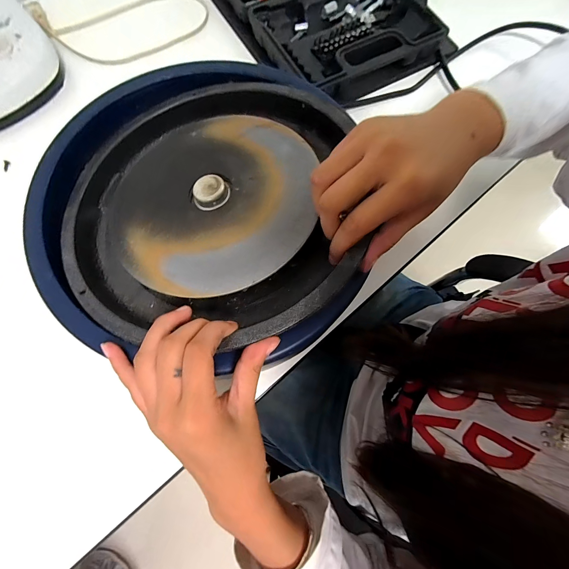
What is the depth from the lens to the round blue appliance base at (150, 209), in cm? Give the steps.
Edge pixels: (23, 242), (369, 242)
Real size across the view ≈ 30.4 cm
Apparent size = 369 - 23 = 346 px
Focal length ≈ 280 px
Depth = focal length × real size / apparent size = 280 × 30.4 / 346 = 24.6 cm
